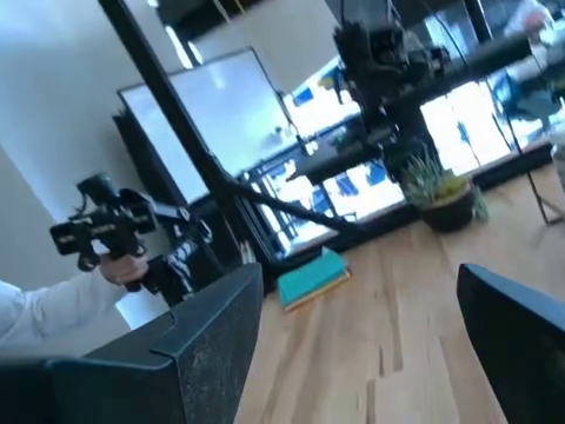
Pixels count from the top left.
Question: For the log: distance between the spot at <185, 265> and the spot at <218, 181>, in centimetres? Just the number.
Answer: 24.8

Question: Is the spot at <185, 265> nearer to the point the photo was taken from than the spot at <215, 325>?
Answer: no

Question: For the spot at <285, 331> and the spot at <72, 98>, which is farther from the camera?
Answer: spot at <72, 98>

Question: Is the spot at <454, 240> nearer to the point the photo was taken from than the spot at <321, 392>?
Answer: no

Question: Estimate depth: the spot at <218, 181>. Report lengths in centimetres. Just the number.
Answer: 78.0

